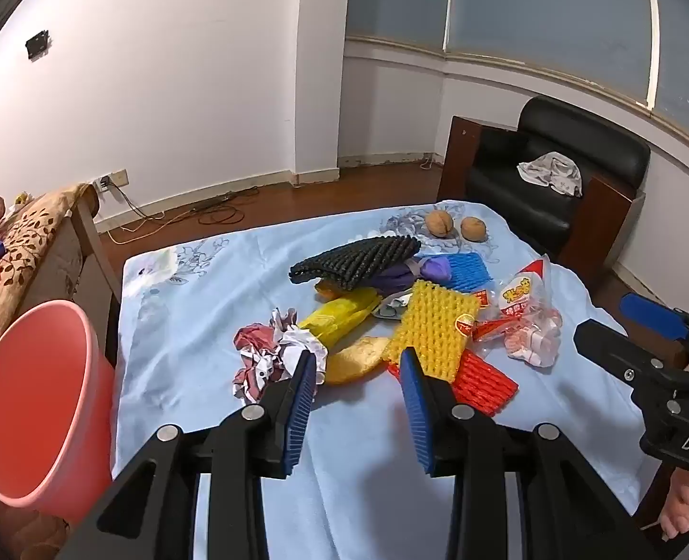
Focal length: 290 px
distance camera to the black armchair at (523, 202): 0.957 m
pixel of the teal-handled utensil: Teal-handled utensil not visible
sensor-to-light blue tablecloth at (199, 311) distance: 0.254 m
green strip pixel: Green strip not found
